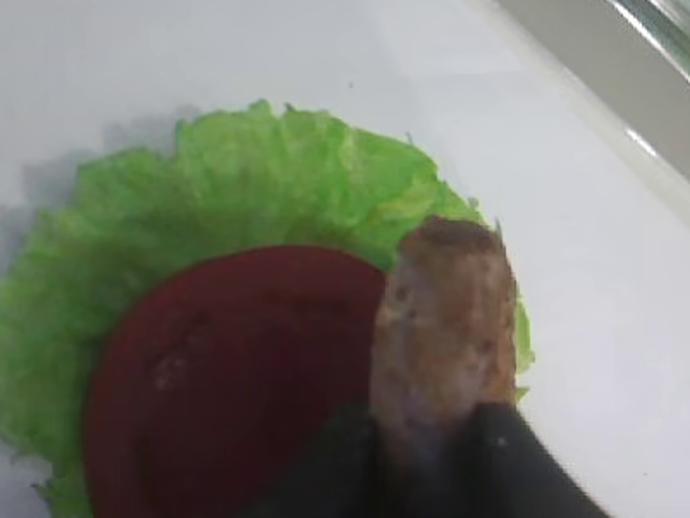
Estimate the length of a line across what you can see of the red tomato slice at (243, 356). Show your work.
True span: about 7.2 cm
Edges: (89, 493), (355, 257)
Span in the image = sqrt((355 - 89)^2 + (493 - 257)^2) = 356 px
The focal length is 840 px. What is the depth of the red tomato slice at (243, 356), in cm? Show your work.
Distance from the camera = focal length * true span / span in the image = 840 * 7.2 / 356 = 17.0 cm
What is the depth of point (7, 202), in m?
0.18
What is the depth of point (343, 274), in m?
0.18
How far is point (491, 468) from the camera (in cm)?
9.7
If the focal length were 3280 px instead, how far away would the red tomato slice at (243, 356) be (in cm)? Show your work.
Distance from the camera = focal length * true span / span in the image = 3280 * 7.2 / 356 = 66.3 cm
